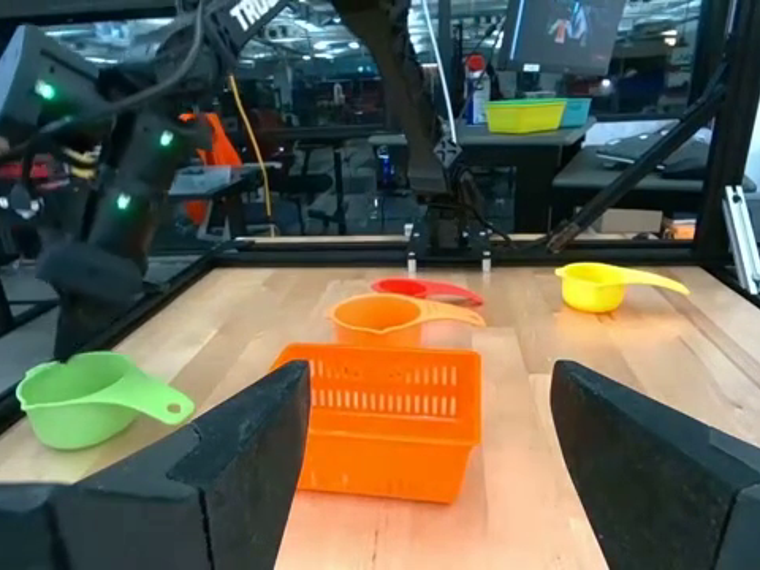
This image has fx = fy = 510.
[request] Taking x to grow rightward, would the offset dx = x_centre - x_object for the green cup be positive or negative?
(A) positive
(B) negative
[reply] A
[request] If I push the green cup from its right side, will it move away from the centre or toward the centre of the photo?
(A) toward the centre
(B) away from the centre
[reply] B
